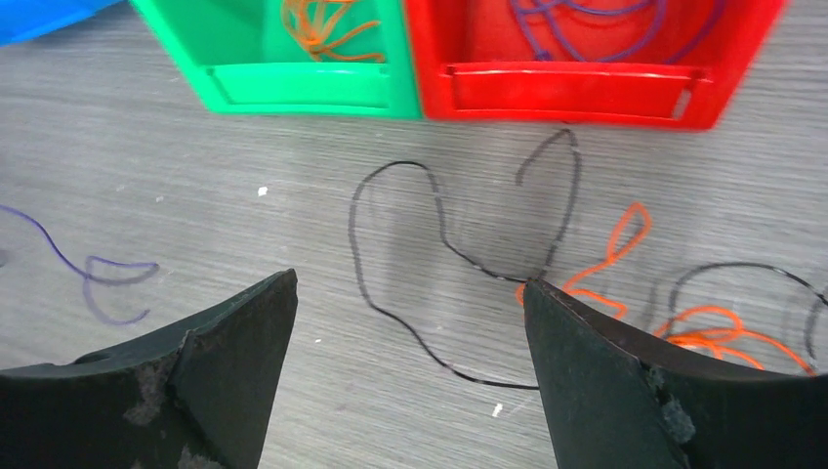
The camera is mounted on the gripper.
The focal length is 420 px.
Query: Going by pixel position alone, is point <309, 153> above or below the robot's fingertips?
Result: above
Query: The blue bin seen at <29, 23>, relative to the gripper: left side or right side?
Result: left
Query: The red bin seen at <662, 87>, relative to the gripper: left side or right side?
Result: right
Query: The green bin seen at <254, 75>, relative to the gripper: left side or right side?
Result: left
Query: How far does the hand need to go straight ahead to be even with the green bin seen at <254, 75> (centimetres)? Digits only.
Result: 11
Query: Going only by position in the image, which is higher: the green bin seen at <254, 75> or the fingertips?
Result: the green bin seen at <254, 75>
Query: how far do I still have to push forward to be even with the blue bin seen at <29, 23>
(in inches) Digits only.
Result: 7
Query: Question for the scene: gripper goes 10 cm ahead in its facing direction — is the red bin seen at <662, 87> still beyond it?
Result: no
